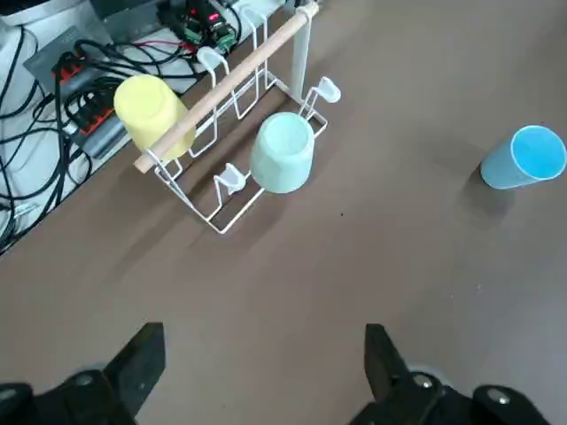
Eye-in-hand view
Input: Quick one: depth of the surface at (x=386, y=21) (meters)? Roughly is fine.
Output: It's roughly 0.57 m from the lens.
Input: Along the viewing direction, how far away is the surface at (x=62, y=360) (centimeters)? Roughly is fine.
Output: The surface at (x=62, y=360) sits about 44 cm away.
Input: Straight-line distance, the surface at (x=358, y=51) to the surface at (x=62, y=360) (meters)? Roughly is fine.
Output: My estimate is 0.62 m.
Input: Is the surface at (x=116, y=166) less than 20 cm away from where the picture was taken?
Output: No
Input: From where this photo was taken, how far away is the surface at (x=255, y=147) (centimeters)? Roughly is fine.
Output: Looks like 36 cm.
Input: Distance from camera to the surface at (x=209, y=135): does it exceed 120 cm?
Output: No
